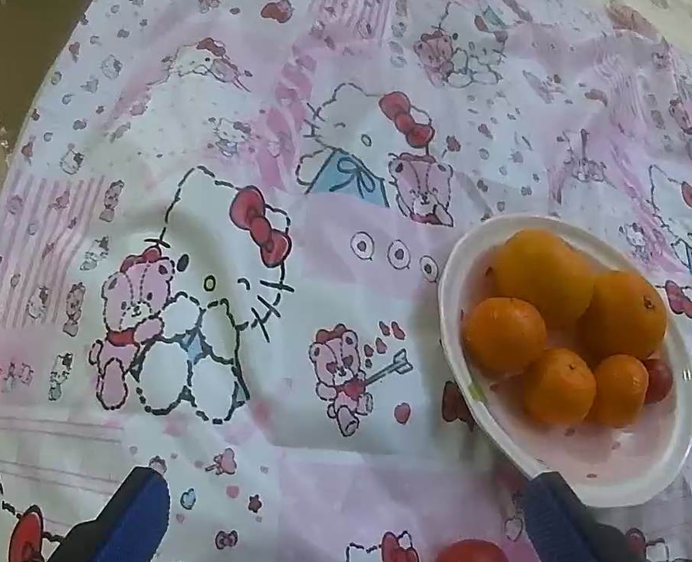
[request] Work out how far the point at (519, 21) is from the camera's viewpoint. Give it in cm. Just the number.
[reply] 49
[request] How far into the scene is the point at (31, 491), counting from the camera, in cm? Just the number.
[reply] 17
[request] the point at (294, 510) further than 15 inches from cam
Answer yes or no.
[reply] No
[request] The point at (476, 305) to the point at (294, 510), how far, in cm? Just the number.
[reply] 15
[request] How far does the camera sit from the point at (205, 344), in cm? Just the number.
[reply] 21
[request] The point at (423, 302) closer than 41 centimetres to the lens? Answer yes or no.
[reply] Yes
